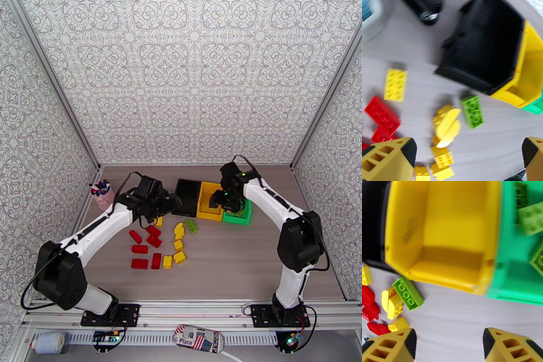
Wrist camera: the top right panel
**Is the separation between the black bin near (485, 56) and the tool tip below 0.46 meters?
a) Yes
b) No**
a

